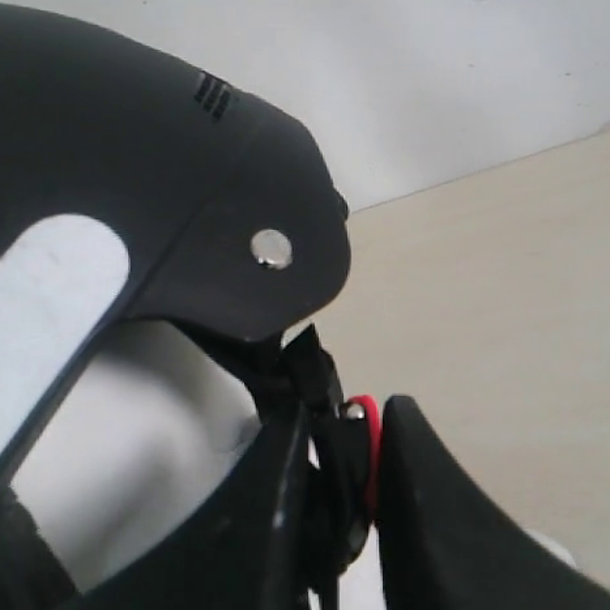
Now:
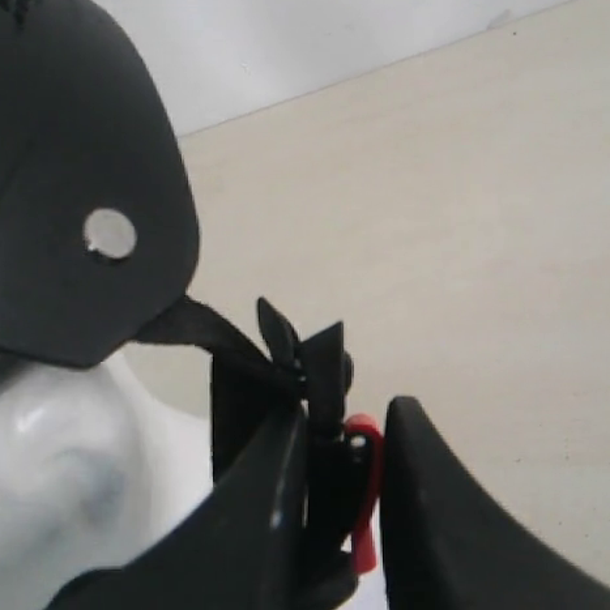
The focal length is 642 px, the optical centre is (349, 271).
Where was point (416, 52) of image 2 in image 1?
[526, 150]
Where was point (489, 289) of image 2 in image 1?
[606, 372]
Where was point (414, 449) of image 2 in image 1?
on the gripper
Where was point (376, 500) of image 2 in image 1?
moved
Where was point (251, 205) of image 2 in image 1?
[371, 288]
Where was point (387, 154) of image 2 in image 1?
[500, 243]
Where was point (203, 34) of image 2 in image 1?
[333, 139]
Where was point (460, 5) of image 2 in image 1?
[569, 109]
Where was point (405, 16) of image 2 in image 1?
[517, 119]
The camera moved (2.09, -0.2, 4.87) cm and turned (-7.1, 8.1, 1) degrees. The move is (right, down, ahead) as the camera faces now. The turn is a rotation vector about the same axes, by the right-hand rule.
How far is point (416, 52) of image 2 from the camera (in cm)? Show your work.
In image 1: (526, 150)
Lens distortion: small
With the camera's turn undone = (526, 150) rotated by (7.1, -8.1, -1) degrees = (432, 68)
Shift in x = 432 − 416 = 16 px
Pixels from centre = 432 − 349 = 83 px
Depth = (focal length × move right − pixels from centre × move ahead) / shift = (642 × 2.09 − 83 × 4.87) / 16 = (1341.78 − 404.21) / 16 = 937.57 / 16 = 58.6 cm
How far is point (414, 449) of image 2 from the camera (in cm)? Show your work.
In image 1: it moves with the camera, so can't triangulate
Estimated depth ≈ 9.5 cm
